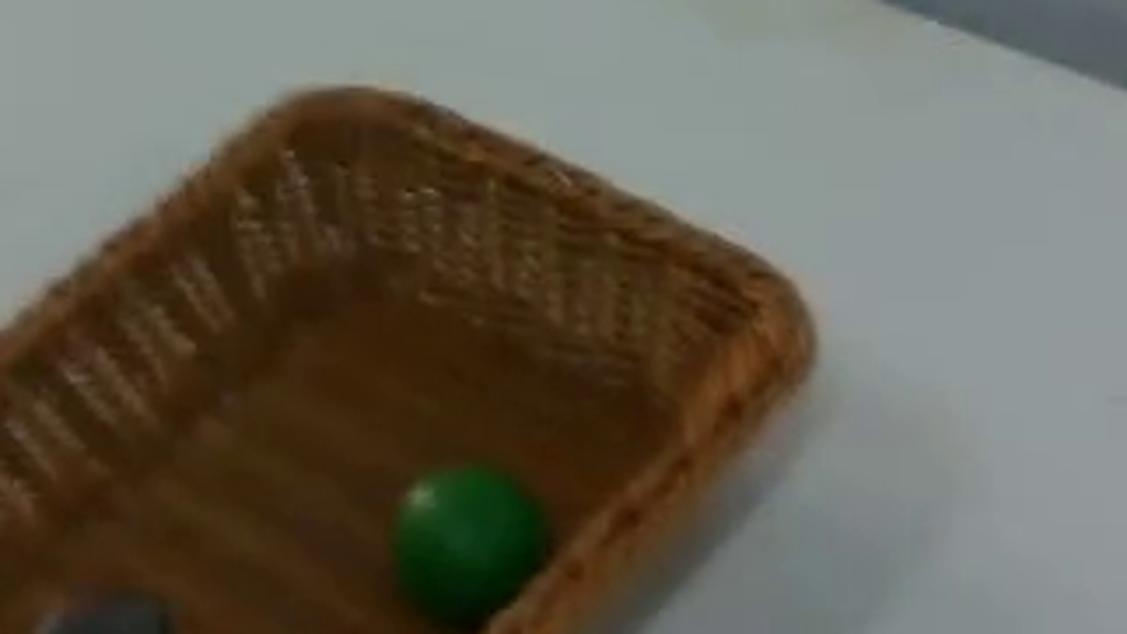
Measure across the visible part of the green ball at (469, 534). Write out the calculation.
Physical size ≈ 4.3 cm
Opposite edges: (407, 597), (519, 485)
Size in the image = sqrt((519 - 407)^2 + (597 - 485)^2) = 158 px
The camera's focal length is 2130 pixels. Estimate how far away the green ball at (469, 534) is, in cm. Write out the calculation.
Depth = focal length * physical size / size in the image = 2130 * 4.3 / 158 = 58.0 cm
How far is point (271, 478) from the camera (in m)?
0.641
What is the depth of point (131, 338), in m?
0.649
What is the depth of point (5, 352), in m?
0.616
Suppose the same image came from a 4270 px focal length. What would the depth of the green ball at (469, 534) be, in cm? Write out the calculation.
Depth = focal length * physical size / size in the image = 4270 * 4.3 / 158 = 116.2 cm
